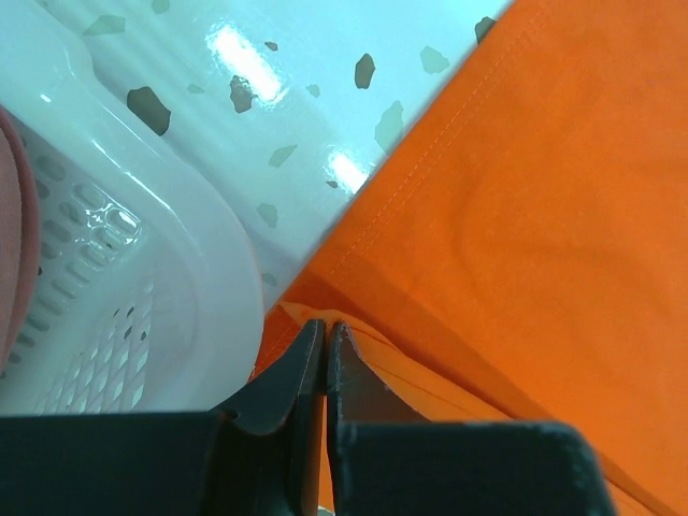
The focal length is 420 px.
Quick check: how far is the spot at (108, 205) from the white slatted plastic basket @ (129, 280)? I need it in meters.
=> Around 0.031 meters, point to point.
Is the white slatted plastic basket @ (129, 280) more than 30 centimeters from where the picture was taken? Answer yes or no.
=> No.
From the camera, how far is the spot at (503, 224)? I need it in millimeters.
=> Looks like 205 millimeters.
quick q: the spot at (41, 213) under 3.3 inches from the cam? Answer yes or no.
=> No.
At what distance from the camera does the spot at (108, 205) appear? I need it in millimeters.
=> Maybe 166 millimeters.
